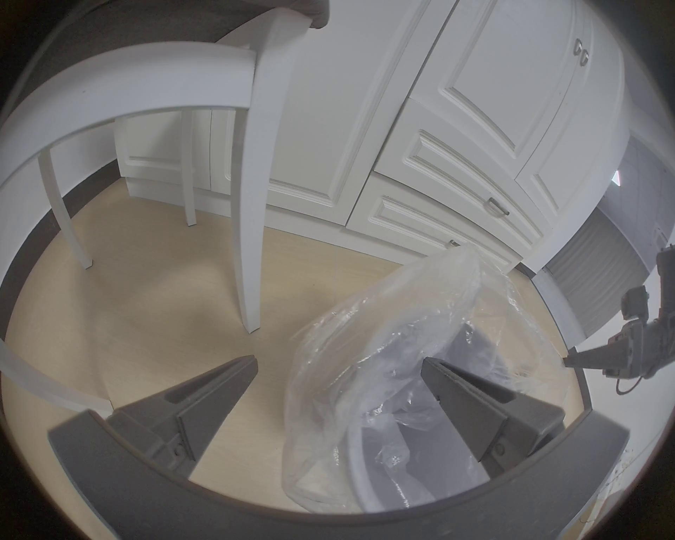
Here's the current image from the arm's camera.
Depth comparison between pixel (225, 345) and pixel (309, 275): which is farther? pixel (309, 275)
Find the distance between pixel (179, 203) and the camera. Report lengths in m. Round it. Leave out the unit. 0.45
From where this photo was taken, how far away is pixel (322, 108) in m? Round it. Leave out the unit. 0.30
